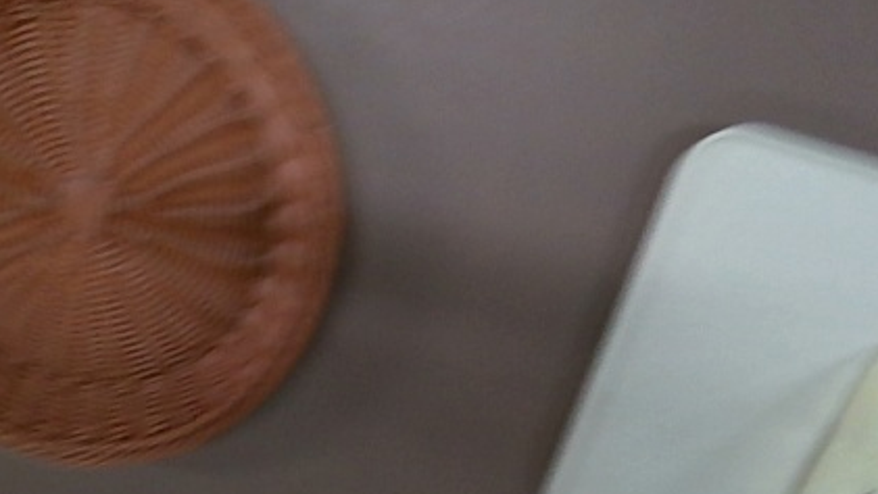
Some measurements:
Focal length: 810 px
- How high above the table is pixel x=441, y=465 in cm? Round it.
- It's 0cm up.
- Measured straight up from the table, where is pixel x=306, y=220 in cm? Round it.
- It's 4cm up.
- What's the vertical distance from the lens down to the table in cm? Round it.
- It's 46cm up.
